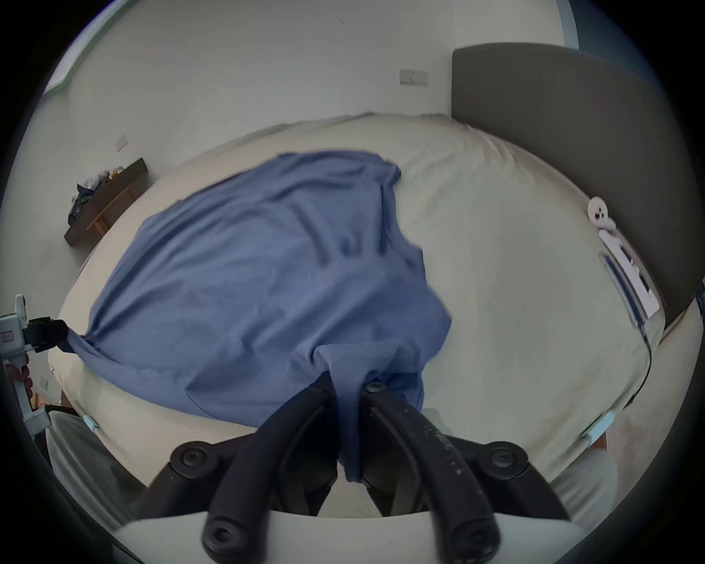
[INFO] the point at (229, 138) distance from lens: 0.992 meters.
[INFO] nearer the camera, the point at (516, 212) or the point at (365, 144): The point at (516, 212).
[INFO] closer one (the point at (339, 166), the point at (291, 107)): The point at (339, 166).
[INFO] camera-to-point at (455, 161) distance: 0.385 meters.
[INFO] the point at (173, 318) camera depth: 0.176 meters.
